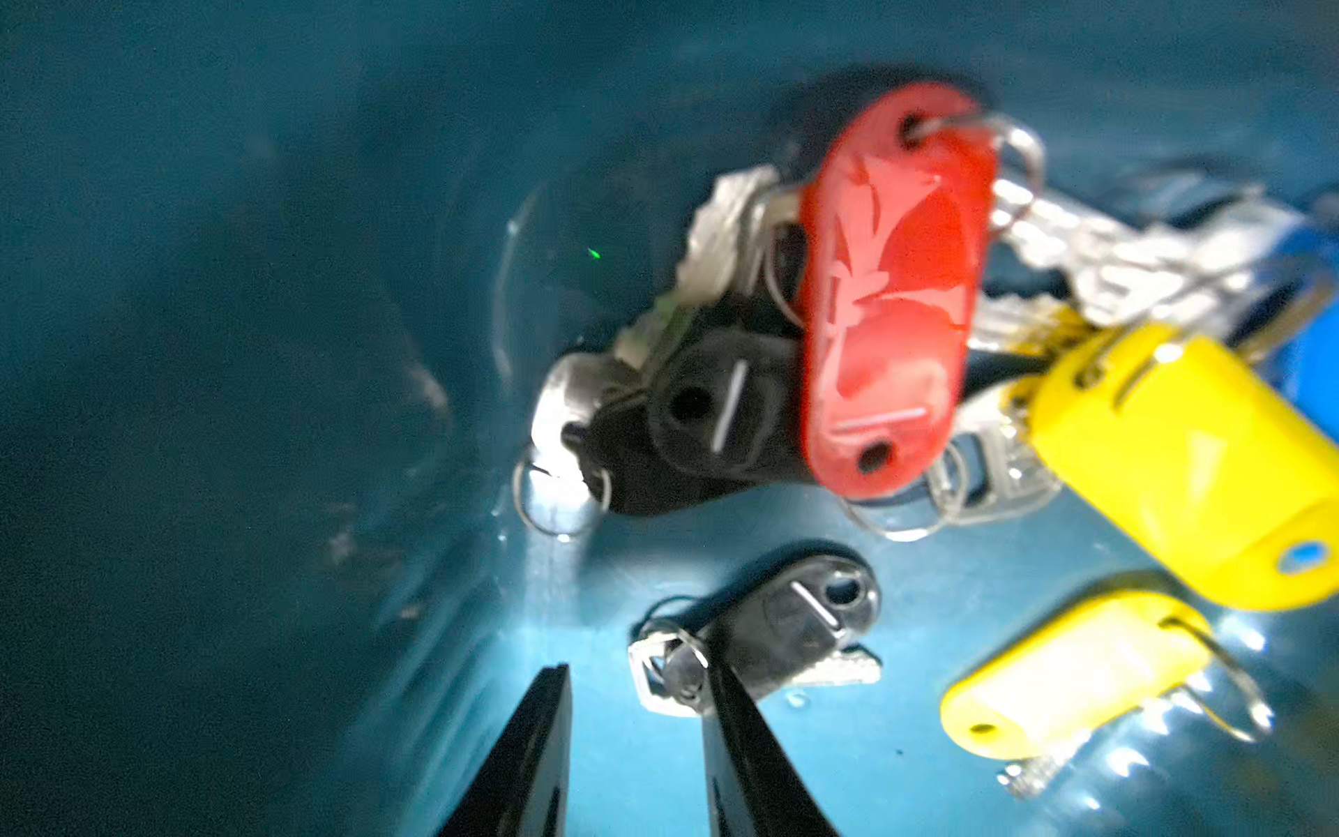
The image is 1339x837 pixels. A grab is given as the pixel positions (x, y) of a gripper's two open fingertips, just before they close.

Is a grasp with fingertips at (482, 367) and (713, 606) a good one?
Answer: No

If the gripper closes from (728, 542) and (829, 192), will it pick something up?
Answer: No

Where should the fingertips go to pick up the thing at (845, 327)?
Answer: [[656, 239], [900, 504]]

